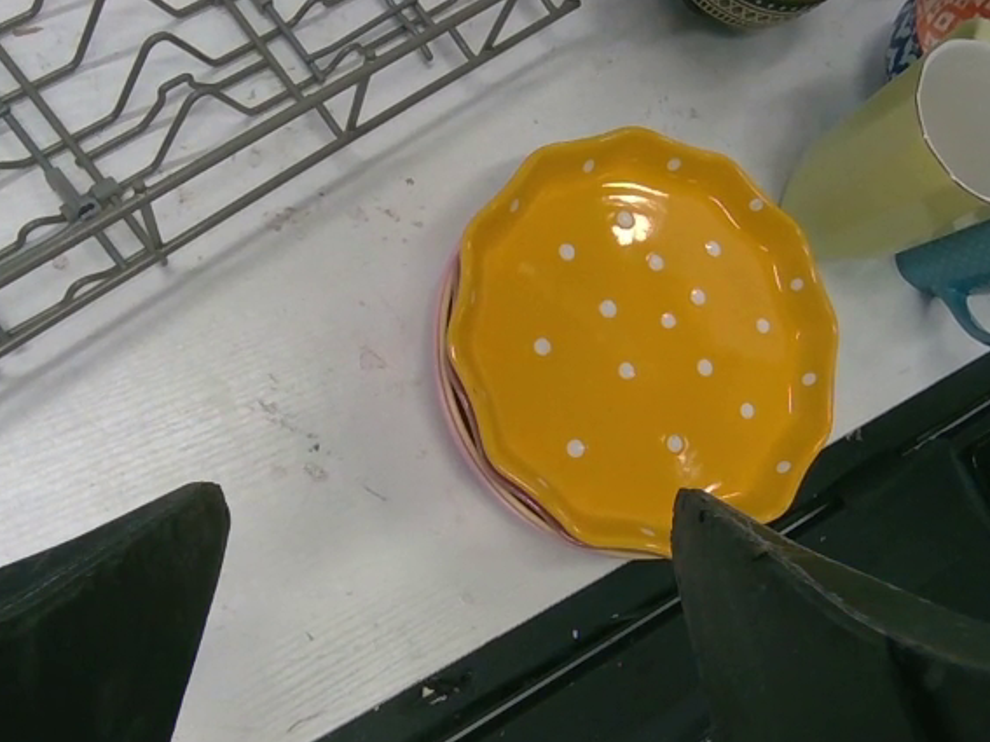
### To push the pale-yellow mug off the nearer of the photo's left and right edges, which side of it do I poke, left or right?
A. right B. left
B

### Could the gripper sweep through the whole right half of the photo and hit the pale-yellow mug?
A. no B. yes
B

